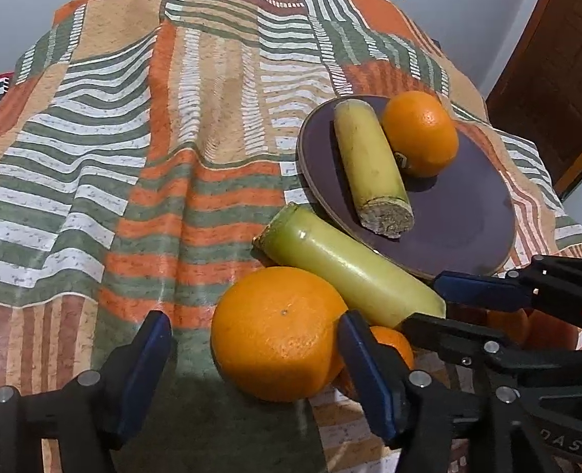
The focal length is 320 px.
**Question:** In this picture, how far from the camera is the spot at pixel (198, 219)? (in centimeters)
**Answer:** 18.5 cm

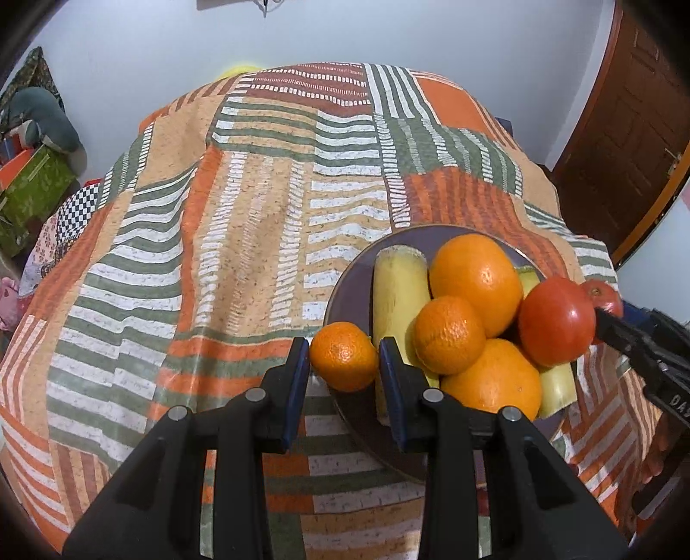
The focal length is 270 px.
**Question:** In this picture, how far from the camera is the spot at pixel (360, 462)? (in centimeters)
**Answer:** 12.3 cm

